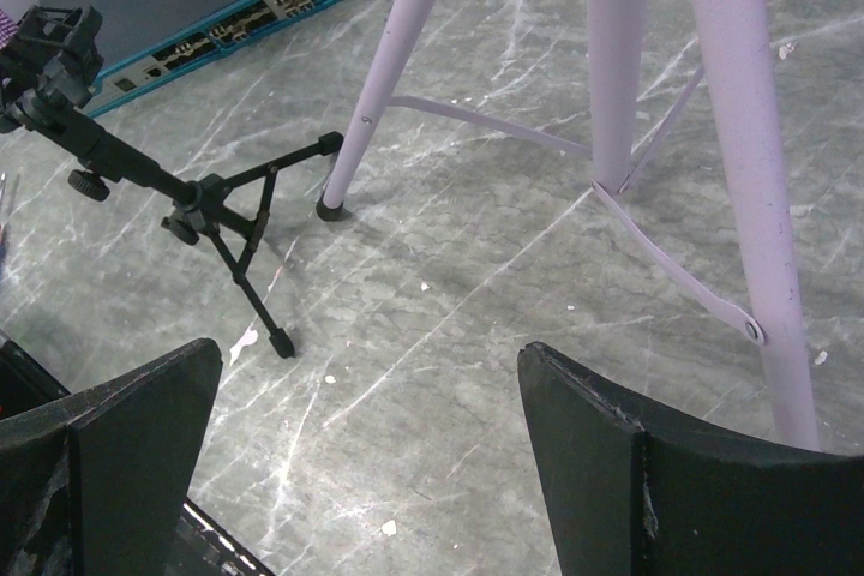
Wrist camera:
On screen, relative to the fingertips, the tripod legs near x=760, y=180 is higher.
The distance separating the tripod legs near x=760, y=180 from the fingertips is 115 millimeters.
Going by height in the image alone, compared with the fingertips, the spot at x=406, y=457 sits lower.
